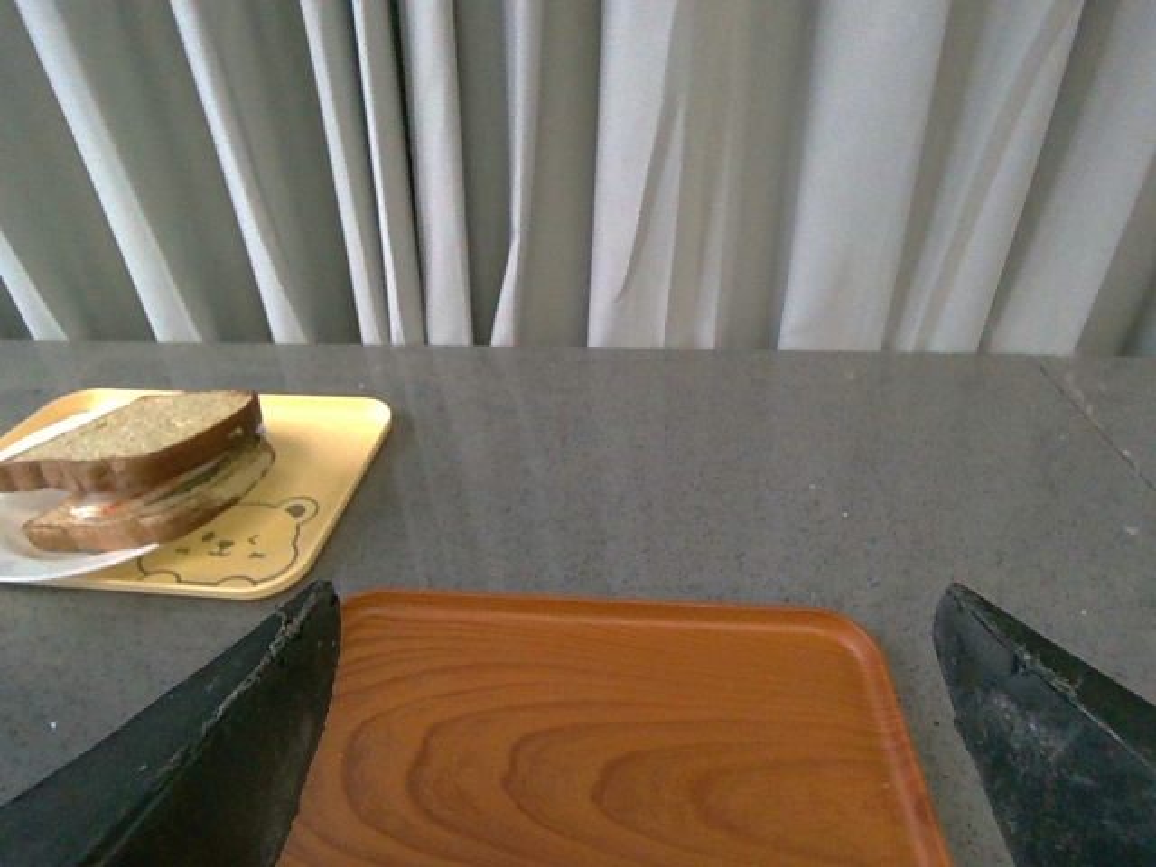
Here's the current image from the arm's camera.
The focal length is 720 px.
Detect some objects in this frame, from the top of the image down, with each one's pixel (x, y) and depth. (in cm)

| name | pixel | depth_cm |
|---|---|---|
| white curtain | [979, 176] | 56.6 |
| sandwich | [154, 468] | 44.2 |
| yellow bear tray | [262, 546] | 46.9 |
| white plate | [20, 562] | 45.9 |
| brown wooden tray | [461, 730] | 35.1 |

